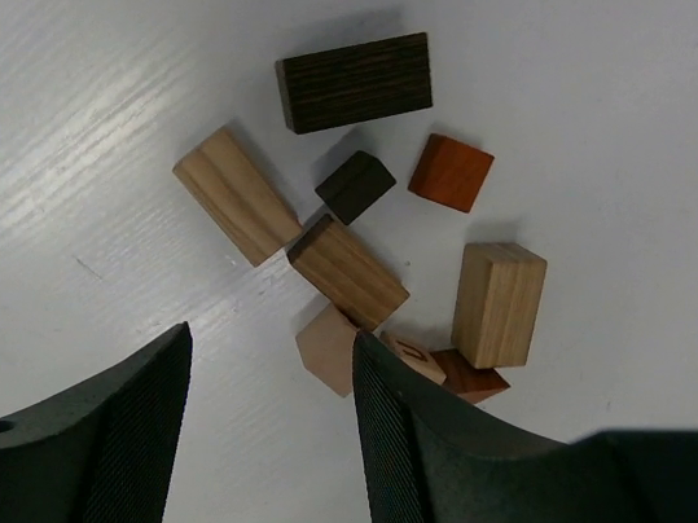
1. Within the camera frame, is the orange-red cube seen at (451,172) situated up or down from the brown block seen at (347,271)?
up
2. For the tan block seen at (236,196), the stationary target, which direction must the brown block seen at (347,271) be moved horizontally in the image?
left
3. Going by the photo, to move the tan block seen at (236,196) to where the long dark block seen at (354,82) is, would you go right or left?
right
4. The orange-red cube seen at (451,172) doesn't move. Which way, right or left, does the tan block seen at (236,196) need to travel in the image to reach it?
right
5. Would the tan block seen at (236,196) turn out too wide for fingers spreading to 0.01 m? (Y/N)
Y
